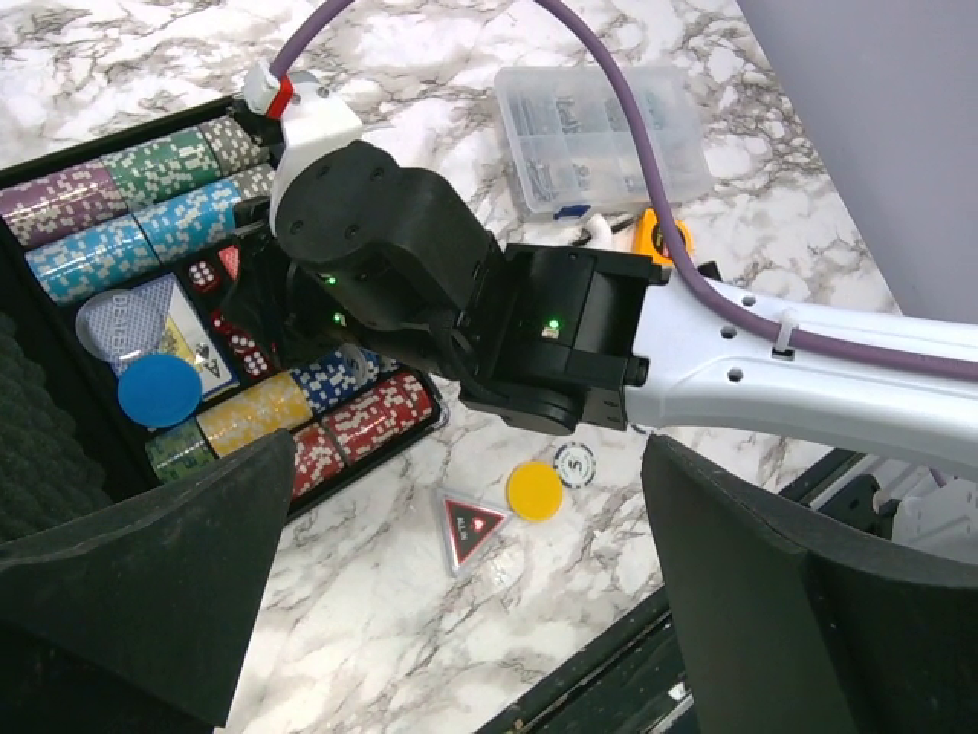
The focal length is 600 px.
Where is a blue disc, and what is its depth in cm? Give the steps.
Position in the image: (161, 389)
Edges: (159, 355), (159, 427)
Size in the image = 427 - 355 = 72 px
Physical size: about 4.9 cm
Depth = focal length * physical size / size in the image = 600 * 4.9 / 72 = 40.8 cm
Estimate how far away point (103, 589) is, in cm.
7.6
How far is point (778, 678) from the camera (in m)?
0.078
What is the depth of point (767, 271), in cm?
65.0
